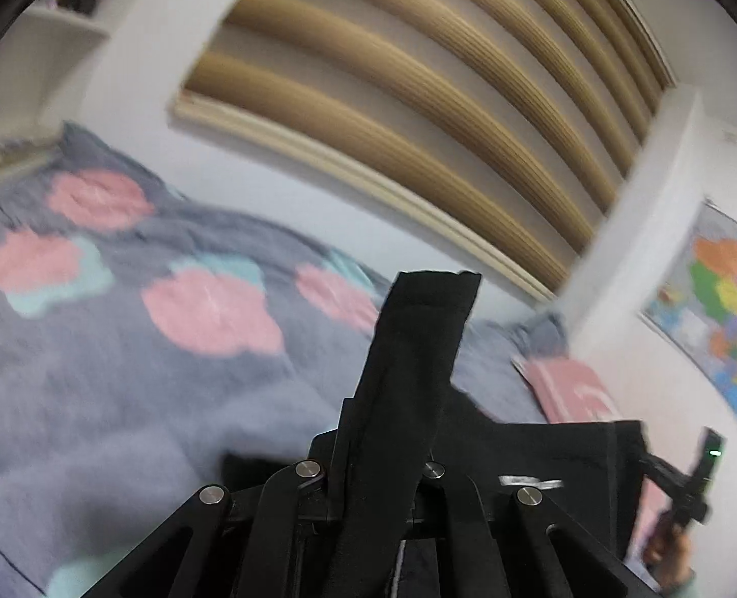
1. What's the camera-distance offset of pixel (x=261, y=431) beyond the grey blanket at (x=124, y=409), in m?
0.092m
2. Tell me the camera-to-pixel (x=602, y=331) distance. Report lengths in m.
0.989m
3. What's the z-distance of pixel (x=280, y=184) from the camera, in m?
0.734m
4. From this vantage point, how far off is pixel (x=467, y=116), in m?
0.694m
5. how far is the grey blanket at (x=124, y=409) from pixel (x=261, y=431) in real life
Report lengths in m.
0.165m
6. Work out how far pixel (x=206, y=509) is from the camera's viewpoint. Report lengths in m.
0.059m
